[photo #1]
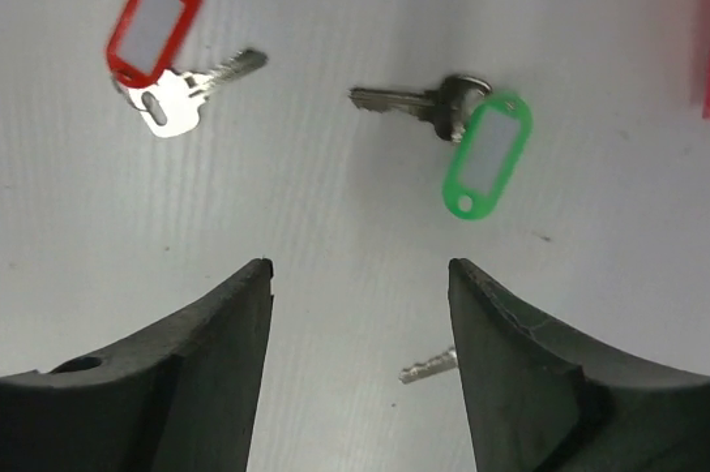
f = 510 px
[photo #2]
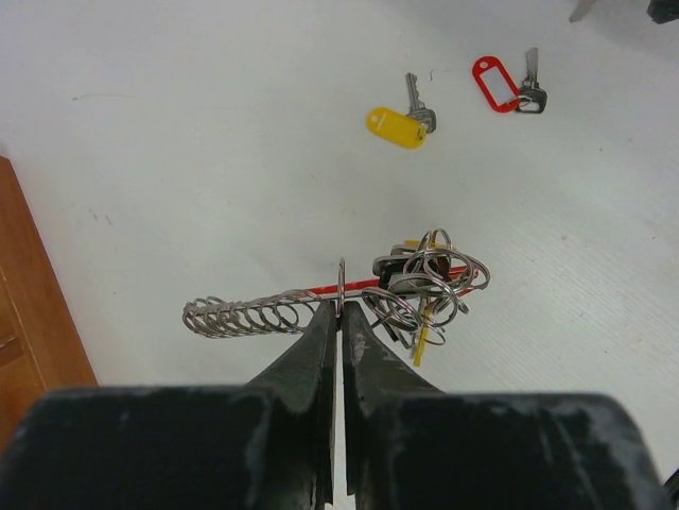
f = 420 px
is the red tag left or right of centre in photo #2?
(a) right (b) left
(a)
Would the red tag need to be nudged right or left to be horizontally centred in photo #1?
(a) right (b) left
(a)
